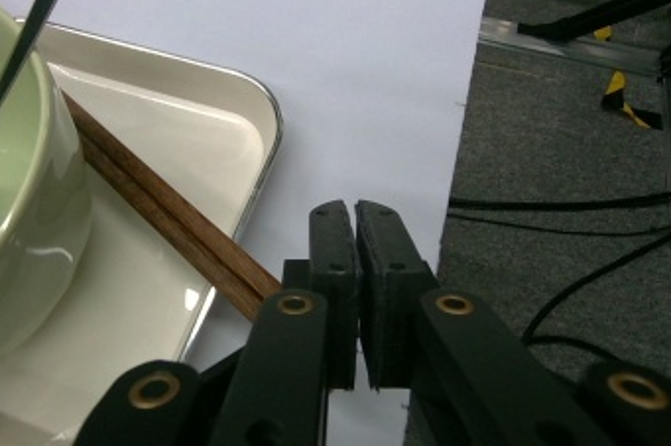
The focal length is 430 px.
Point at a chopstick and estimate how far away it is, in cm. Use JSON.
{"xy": [223, 264], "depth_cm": 12.0}
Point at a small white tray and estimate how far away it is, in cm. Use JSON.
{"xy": [191, 114], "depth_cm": 17.9}
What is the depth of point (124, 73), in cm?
18.2
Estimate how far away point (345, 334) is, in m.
0.080
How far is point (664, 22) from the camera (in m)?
1.063
